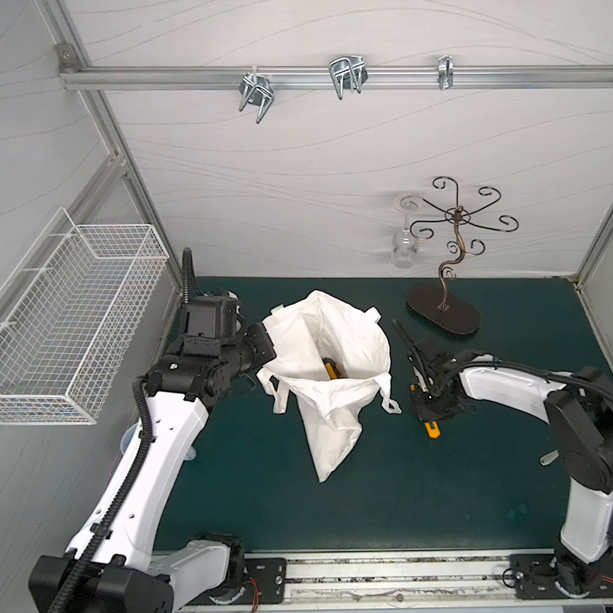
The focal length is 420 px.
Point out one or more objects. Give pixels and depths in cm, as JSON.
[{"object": "bronze scroll hanger stand", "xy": [428, 302], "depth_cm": 116.2}, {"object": "white wire basket", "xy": [51, 347], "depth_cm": 69.5}, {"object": "clear glass bottle", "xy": [405, 246], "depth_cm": 101.6}]
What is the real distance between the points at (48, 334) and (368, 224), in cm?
72.6
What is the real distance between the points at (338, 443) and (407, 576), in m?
0.269
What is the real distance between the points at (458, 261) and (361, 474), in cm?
52.7
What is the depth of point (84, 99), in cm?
84.2
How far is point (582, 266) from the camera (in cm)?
123.5
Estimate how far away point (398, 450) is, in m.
0.904
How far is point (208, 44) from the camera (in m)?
0.806
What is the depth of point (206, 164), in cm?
99.9
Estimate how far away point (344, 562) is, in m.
0.780
